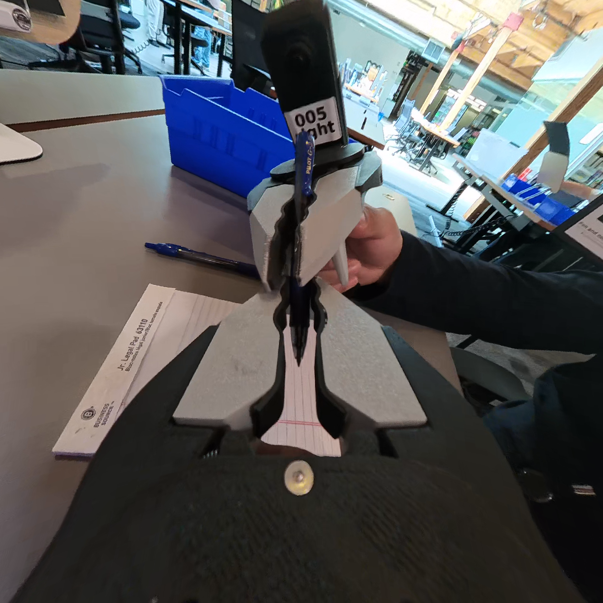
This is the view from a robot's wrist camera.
Operator: How far away from the viewer does pixel (243, 216) sit? In cm, please.
Robot: 35.1 centimeters.
Operator: i need the depth for pixel (497, 243)
In cm, please.
Robot: 218.4 centimeters.
Operator: Quick one: depth of pixel (95, 186)? In cm, please.
Robot: 28.5 centimeters.
Operator: Estimate the camera's range to pixel (151, 406). In cm, please.
Robot: 6.7 centimeters.
